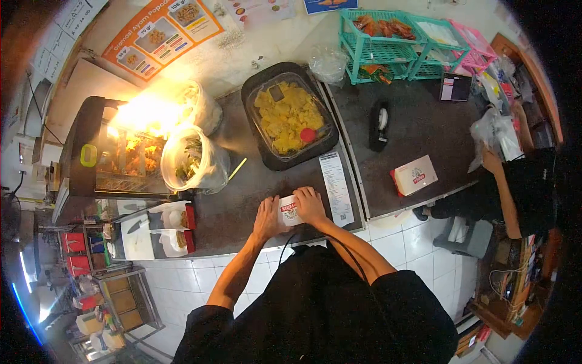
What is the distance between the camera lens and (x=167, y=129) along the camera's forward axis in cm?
67.9

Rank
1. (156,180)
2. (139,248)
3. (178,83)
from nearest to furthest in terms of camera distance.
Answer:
(178,83) → (156,180) → (139,248)

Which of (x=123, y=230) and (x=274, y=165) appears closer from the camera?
(x=274, y=165)

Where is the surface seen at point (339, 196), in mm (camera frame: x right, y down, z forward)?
(211, 29, 683)

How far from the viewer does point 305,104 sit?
2.301ft

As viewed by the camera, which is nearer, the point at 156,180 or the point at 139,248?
the point at 156,180

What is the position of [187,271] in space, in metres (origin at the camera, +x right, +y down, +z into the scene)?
(-1.098, 0.949, 1.755)

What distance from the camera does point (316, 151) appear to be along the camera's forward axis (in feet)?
2.324

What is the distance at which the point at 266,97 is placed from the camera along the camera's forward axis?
2.466ft

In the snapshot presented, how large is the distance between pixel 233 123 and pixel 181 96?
11.20 inches

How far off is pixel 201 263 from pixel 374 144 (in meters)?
1.885

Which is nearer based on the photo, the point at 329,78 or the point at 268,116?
the point at 329,78

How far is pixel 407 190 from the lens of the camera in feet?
1.863

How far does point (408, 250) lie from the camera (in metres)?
1.255

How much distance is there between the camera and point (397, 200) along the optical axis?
0.638m

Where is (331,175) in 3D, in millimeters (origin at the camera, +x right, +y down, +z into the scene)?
(181, -47, 692)

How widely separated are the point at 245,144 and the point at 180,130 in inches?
11.88

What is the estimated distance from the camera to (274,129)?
2.418 feet

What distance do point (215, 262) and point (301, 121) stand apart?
1594 millimetres

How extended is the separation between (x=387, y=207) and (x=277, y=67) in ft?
2.552

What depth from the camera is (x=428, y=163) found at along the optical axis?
56.1cm

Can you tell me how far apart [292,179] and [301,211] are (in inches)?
6.99

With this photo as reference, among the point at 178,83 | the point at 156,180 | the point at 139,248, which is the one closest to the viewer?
the point at 178,83
